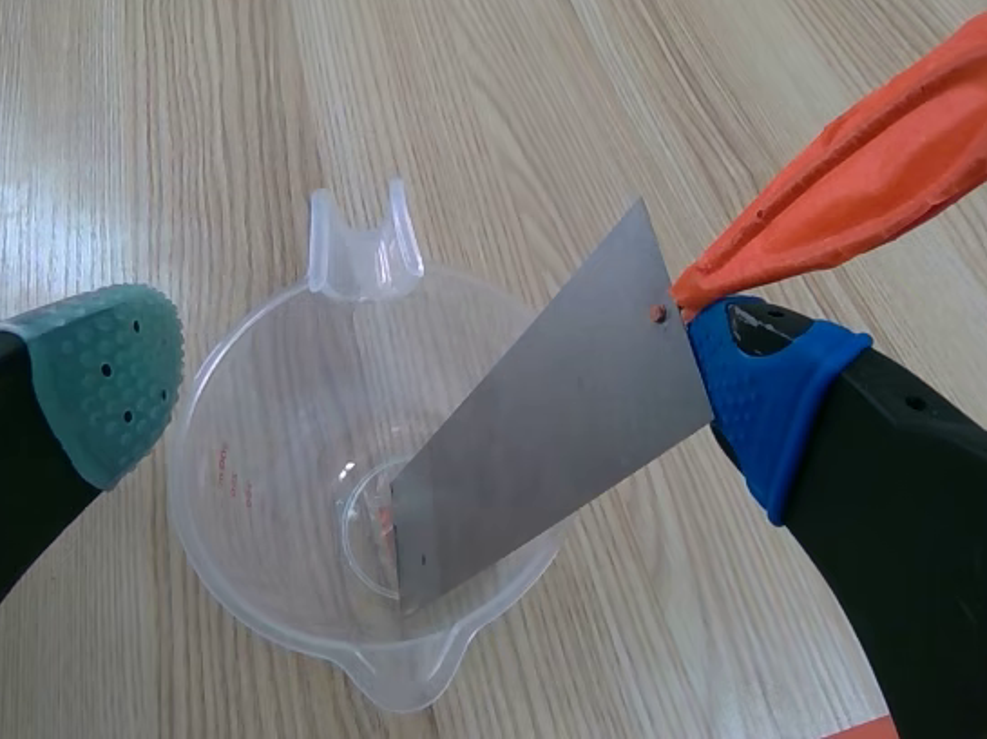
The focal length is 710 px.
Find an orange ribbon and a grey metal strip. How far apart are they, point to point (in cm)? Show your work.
Orange ribbon: pixel (890, 162), depth ≈ 8.9 cm
Grey metal strip: pixel (546, 412), depth ≈ 15.3 cm
Offset across the image ≈ 5.8 cm
Depth offset = 15.3 − 8.9 = 6.4 cm
Distance = √(offset across the image² + depth offset²) = √(5.8² + 6.4²) = 8.6 cm
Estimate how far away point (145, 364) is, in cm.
10.5
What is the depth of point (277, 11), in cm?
35.9
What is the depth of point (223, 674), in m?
0.212
